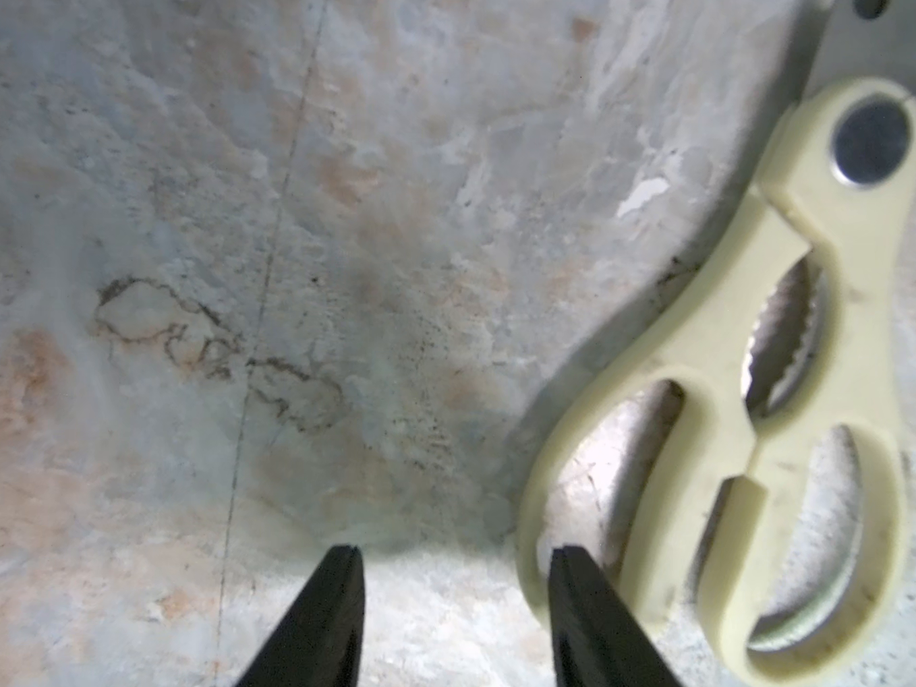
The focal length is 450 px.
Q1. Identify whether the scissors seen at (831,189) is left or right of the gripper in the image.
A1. right

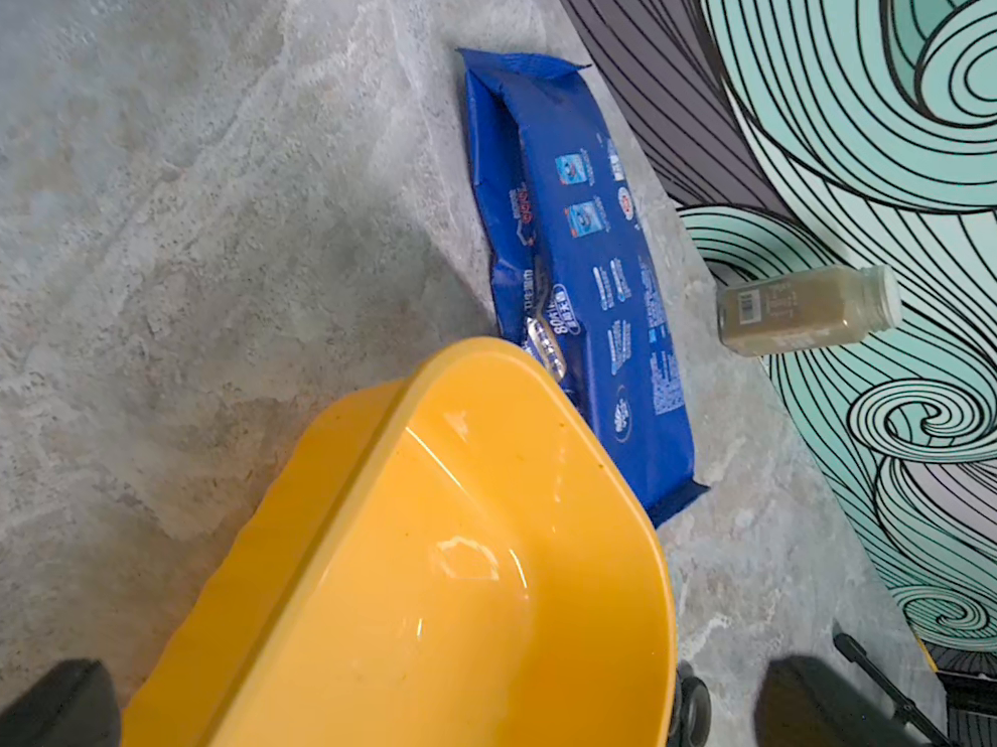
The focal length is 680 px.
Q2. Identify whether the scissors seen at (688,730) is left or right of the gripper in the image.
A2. right

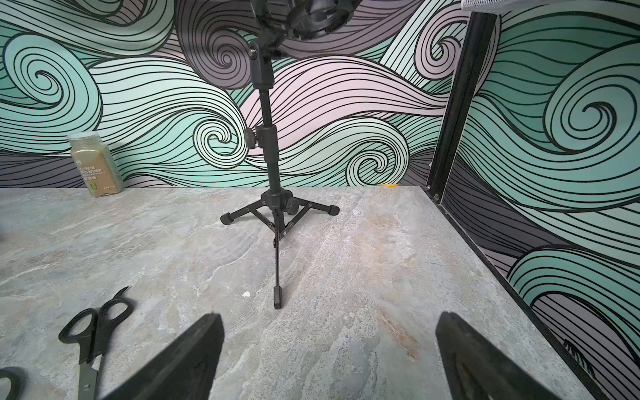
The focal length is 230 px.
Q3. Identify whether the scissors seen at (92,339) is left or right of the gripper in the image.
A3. left

